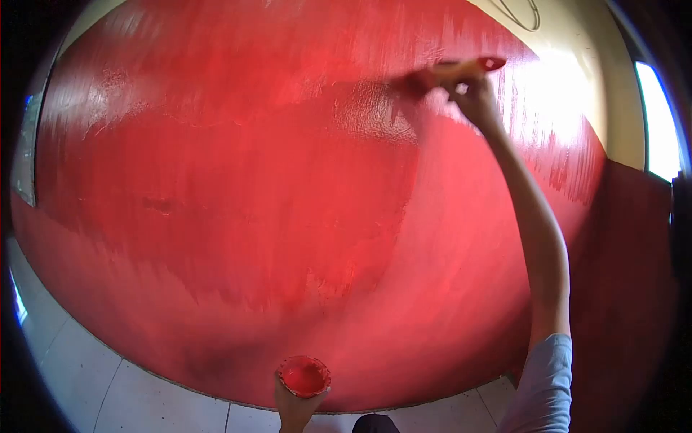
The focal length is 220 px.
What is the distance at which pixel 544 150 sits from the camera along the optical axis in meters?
0.374

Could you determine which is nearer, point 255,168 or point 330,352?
point 255,168

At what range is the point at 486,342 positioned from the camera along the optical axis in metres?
0.624

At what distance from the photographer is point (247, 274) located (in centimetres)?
39.1

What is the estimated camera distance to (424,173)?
366 millimetres

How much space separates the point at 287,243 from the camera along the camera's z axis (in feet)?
1.248

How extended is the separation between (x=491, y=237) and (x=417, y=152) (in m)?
0.278

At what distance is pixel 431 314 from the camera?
0.503m

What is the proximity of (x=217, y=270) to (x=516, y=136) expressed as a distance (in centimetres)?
69.1

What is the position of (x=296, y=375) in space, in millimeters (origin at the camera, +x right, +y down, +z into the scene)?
(-102, 306, 371)

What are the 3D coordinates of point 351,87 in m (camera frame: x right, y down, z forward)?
(0.008, -0.216, 0.300)

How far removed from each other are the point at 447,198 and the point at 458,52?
296mm

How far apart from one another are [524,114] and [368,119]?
0.382 m

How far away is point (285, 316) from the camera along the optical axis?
43.9cm

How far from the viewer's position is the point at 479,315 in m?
0.550

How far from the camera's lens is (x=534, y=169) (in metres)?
0.389

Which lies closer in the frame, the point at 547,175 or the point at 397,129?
the point at 397,129

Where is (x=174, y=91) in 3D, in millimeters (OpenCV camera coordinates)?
(-306, -239, 250)

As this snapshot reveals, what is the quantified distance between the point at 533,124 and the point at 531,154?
76mm

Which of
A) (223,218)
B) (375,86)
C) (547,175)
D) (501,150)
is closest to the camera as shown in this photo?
(501,150)

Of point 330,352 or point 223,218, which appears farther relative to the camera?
point 330,352

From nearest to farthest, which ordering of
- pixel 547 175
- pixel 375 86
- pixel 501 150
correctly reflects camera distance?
pixel 501 150 < pixel 375 86 < pixel 547 175

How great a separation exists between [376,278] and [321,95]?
13.70 inches
